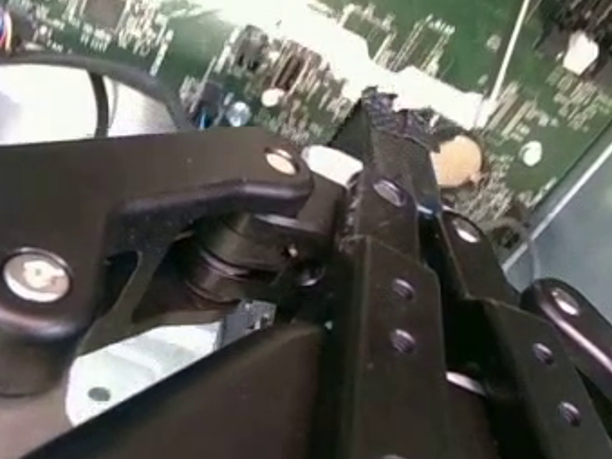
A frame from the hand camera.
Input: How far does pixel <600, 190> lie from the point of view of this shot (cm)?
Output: 23.1 cm.
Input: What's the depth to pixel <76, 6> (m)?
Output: 0.218 m.
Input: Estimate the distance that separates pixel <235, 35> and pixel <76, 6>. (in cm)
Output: 4.9 cm.
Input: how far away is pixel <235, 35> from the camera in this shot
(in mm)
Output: 222 mm.
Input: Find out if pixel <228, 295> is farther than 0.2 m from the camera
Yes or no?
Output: No.
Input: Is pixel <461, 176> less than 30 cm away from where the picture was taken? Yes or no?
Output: Yes.
